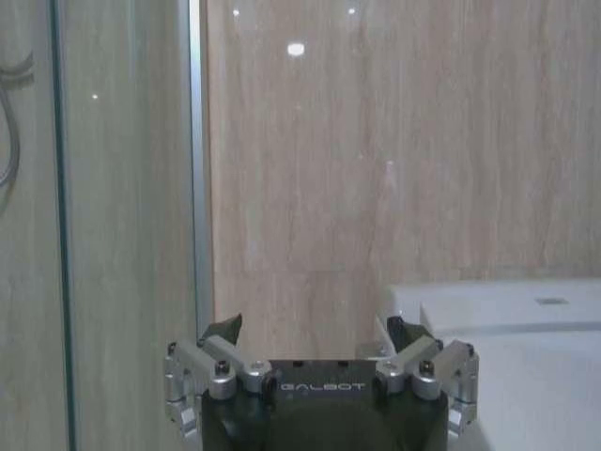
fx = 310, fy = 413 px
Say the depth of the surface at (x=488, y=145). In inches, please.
Close to 24.6 in.
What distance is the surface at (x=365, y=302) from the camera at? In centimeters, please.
60.6 cm, roughly.
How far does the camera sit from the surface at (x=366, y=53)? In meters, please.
The surface at (x=366, y=53) sits about 0.598 m away.
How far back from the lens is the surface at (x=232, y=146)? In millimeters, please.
About 583 mm from the camera.
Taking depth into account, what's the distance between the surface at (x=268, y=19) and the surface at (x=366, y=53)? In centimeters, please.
Somewhere around 20.1 cm.
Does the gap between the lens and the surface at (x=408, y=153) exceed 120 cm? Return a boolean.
False
